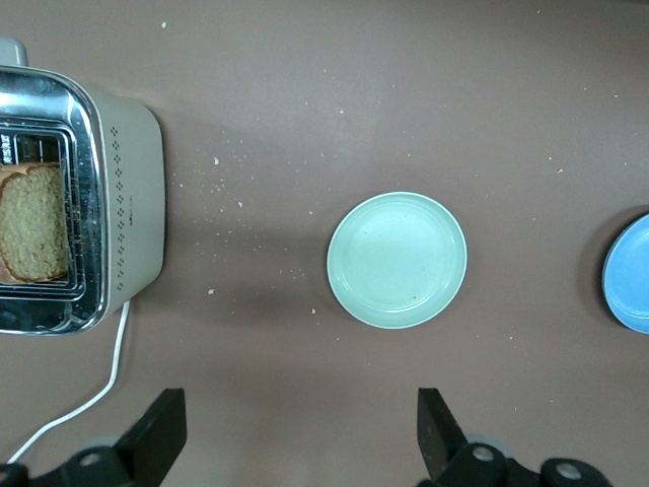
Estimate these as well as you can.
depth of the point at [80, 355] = 57.6 centimeters
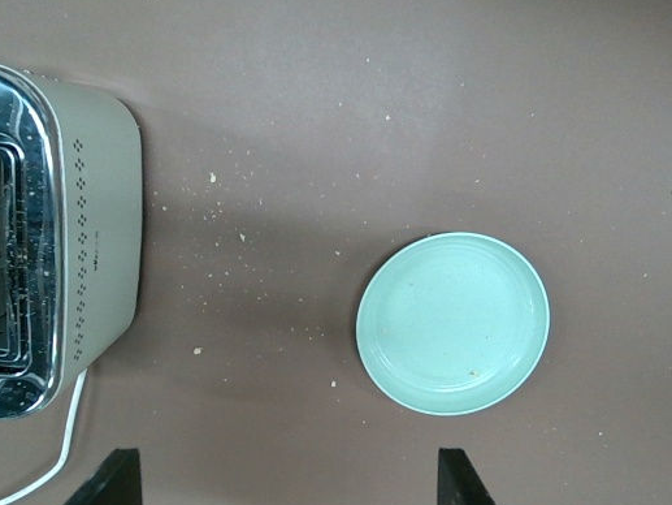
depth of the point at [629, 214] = 52.1 centimeters
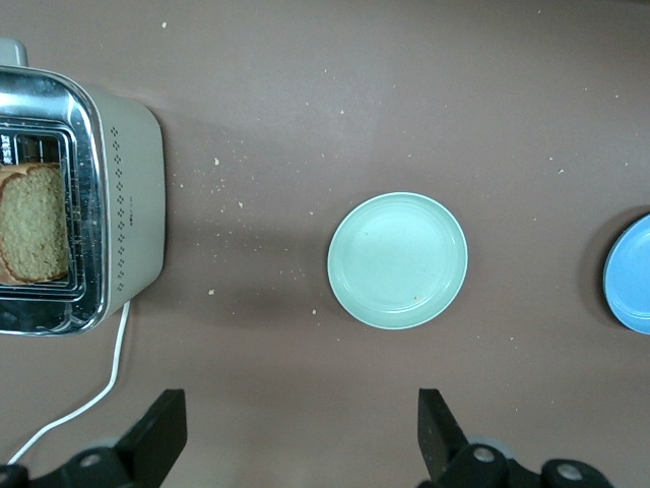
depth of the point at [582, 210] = 57.3 centimeters
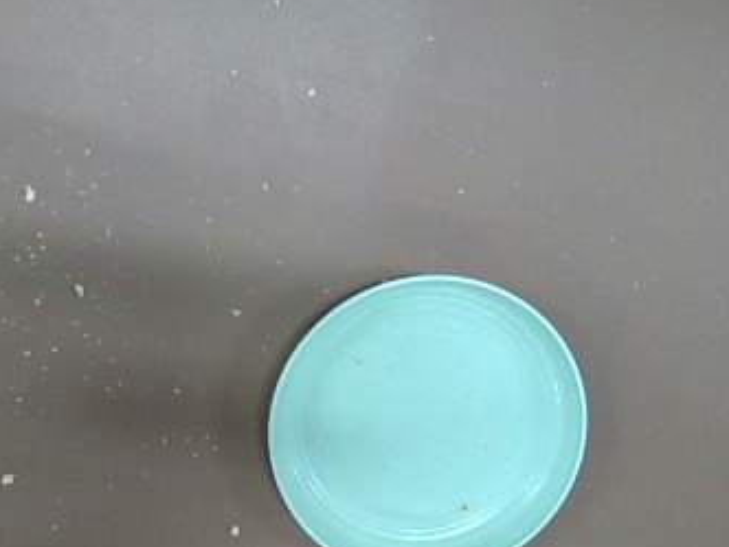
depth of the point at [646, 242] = 56.0 centimeters
